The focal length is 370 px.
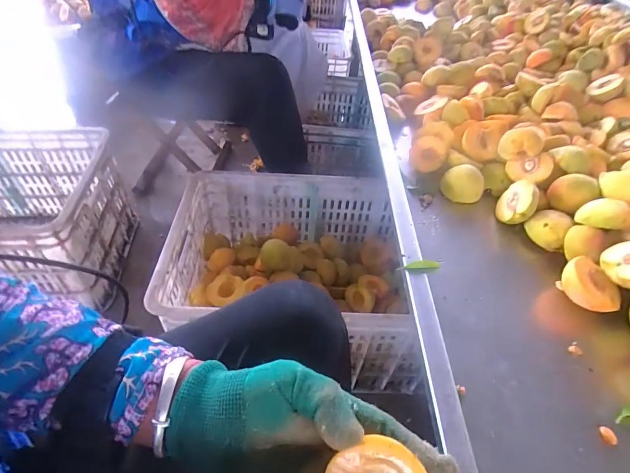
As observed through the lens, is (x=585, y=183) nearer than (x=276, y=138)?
Yes

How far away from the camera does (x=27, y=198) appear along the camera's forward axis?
3.088ft

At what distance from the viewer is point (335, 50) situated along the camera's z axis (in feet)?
5.081

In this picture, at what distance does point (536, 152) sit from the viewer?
21.17 inches

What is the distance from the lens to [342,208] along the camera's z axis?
83.4 centimetres

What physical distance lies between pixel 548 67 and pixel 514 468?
3.025 ft

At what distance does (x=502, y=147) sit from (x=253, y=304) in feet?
1.481

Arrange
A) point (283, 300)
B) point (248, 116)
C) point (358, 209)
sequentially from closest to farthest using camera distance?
point (283, 300) → point (358, 209) → point (248, 116)

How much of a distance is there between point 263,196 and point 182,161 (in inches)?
17.08

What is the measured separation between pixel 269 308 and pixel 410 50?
75.1 cm

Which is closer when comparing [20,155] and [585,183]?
[585,183]

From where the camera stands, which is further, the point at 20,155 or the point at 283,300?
the point at 20,155

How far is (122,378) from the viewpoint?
0.762 feet

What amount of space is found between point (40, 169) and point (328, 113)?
837 millimetres

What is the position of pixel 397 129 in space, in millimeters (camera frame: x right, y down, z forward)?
(156, -201, 693)

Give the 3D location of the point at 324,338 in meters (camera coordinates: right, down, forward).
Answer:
(0.009, 0.097, 0.348)

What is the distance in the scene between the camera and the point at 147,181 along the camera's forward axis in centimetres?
112.6

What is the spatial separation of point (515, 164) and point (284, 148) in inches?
25.14

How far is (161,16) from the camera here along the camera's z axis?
739 mm

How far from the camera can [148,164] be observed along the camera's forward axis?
1.178 meters

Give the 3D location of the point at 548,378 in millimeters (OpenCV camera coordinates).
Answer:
(233, 142, 369)

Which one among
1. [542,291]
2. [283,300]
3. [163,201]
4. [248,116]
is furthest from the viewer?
[163,201]

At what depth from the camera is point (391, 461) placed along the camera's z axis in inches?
7.94
